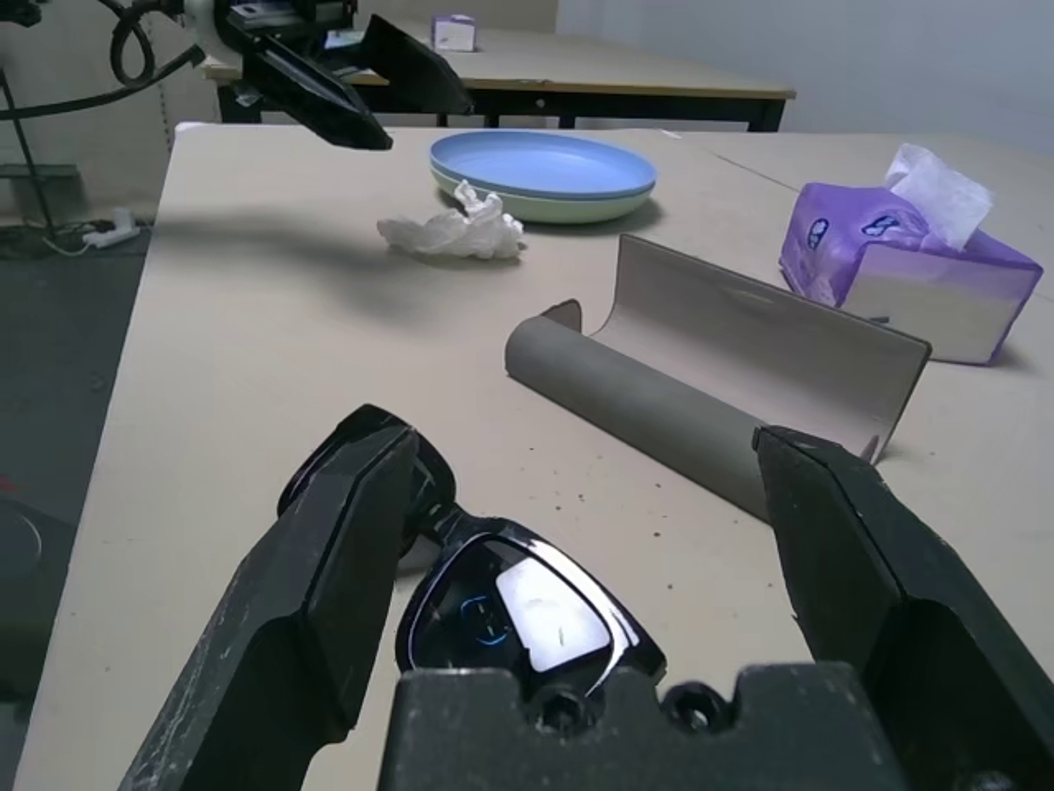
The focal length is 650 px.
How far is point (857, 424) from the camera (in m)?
0.284
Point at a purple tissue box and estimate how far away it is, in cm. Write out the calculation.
Location: (862, 254)
Edge pixels: (792, 214), (1013, 322)
Span in the image = sqrt((1013 - 792)^2 + (322 - 214)^2) = 246 px
True span ≈ 14.1 cm
Distance from the camera = focal length * true span / span in the image = 650 * 14.1 / 246 = 37.3 cm
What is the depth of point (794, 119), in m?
2.014
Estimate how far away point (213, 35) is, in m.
0.342
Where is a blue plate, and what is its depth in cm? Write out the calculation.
Location: (524, 163)
Edge pixels: (431, 154), (656, 176)
Span in the image = sqrt((656 - 431)^2 + (176 - 154)^2) = 226 px
True span ≈ 18.7 cm
Distance from the camera = focal length * true span / span in the image = 650 * 18.7 / 226 = 53.8 cm
